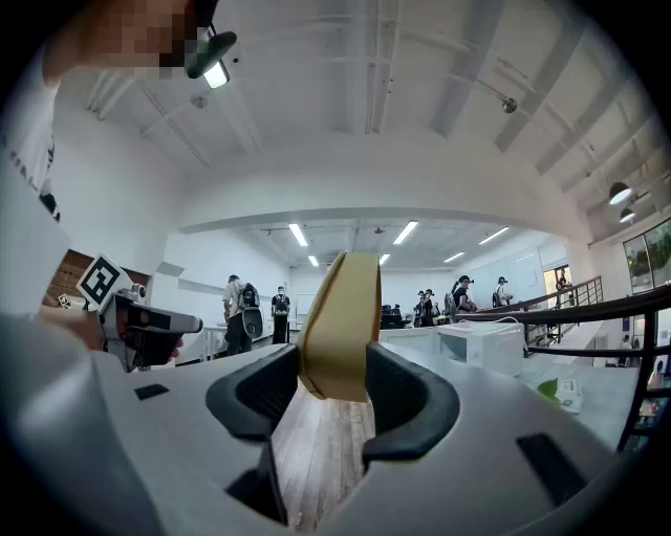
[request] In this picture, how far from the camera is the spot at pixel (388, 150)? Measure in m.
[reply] 1.77 m
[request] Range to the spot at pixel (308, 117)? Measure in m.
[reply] 1.71 m
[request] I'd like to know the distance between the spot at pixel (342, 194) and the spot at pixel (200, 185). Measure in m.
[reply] 2.17 m
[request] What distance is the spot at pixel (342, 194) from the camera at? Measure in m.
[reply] 1.65 m
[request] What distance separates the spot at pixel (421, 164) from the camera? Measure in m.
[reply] 1.71 m
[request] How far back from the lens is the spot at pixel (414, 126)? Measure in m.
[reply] 1.88 m
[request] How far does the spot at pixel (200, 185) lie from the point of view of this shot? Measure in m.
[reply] 1.85 m
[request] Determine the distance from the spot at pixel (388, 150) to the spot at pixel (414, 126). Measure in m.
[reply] 0.89 m
